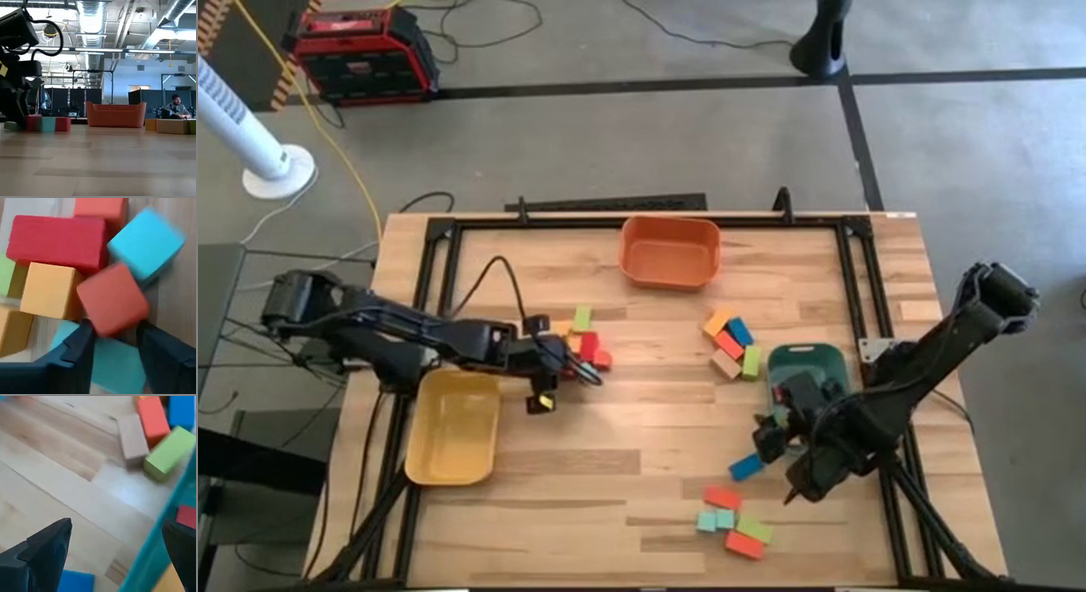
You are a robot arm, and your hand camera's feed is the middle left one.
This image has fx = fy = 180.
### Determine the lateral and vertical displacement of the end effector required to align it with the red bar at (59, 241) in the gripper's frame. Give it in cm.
left by 3.2 cm / up by 5.1 cm

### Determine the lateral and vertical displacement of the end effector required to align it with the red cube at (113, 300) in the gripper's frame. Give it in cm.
left by 0.3 cm / up by 2.5 cm

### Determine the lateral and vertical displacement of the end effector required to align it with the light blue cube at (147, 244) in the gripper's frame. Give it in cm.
right by 1.5 cm / up by 5.0 cm

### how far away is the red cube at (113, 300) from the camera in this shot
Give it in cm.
8.5 cm

